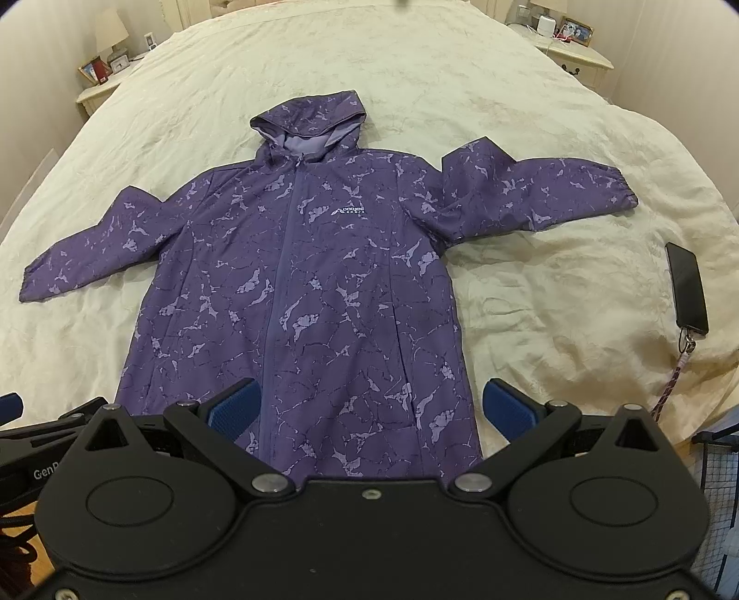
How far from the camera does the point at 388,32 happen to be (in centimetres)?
86.6

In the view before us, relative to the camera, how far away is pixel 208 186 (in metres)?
0.49

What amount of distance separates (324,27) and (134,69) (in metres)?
0.78

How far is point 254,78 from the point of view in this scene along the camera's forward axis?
2.361 ft

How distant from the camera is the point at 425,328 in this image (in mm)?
375

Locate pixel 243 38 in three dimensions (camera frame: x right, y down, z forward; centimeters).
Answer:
(-47.9, -98.5, 87.6)

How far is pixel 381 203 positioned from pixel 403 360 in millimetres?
234

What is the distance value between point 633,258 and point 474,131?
0.37 m

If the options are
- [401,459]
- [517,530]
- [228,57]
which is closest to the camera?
[517,530]

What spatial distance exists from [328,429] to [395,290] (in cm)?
17.4

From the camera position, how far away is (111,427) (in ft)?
0.23

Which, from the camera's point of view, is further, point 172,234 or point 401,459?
point 172,234

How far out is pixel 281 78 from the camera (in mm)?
722

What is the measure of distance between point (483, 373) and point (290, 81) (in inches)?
31.94

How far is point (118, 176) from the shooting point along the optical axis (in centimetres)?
52.6

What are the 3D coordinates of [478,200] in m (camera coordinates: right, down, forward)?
(0.129, -0.141, 0.407)

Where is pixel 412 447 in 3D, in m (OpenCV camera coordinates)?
(0.037, 0.139, 0.331)

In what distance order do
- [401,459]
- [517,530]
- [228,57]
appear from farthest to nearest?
1. [228,57]
2. [401,459]
3. [517,530]

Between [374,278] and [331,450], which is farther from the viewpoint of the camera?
[374,278]

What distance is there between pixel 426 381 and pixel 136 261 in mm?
438

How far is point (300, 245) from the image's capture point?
0.45m

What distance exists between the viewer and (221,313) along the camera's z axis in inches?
15.37

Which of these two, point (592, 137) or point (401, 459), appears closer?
point (401, 459)
